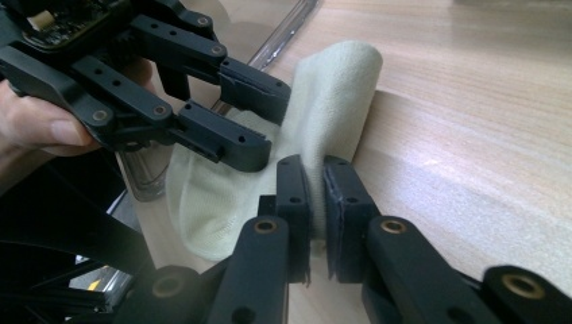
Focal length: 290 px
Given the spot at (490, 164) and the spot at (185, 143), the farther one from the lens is the spot at (185, 143).
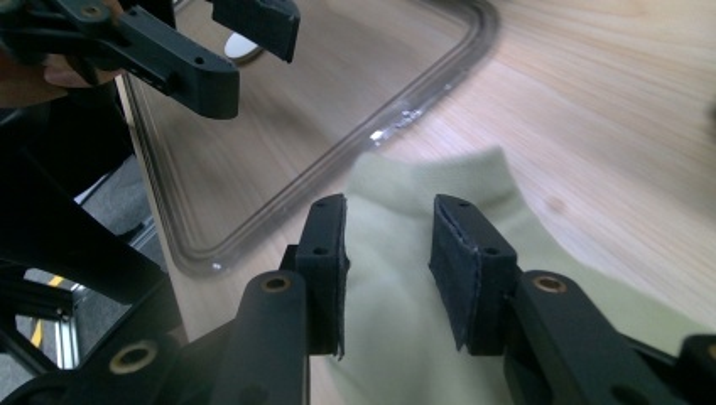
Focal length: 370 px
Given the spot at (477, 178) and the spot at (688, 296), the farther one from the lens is the spot at (477, 178).
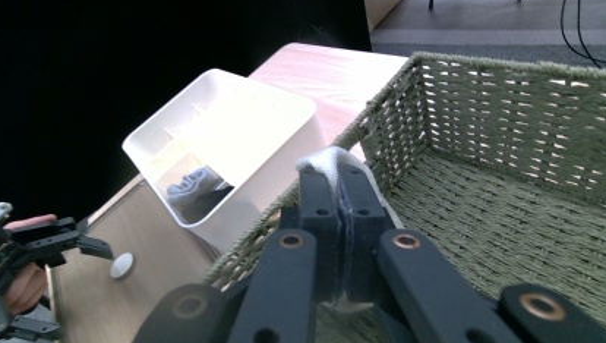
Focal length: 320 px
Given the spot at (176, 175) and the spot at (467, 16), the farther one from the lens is the spot at (467, 16).
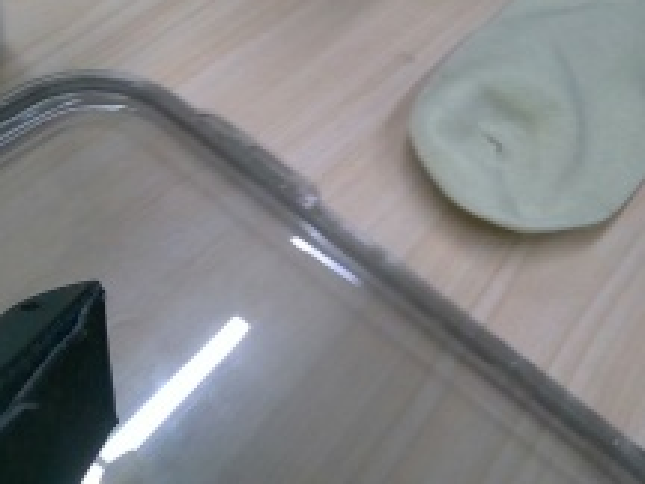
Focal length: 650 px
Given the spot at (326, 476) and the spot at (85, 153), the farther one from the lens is the spot at (85, 153).
